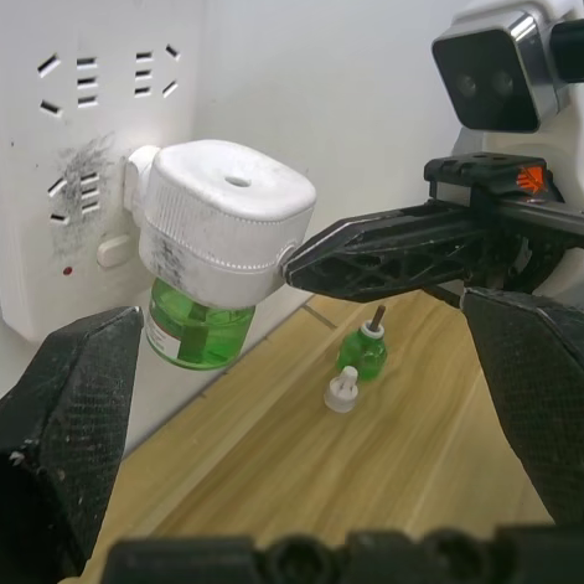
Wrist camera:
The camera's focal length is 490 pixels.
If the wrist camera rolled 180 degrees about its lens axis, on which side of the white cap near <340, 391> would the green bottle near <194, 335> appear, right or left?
Right
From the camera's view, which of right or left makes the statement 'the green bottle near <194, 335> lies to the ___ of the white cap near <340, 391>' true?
Left
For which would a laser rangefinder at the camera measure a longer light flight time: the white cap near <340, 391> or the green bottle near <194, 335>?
The white cap
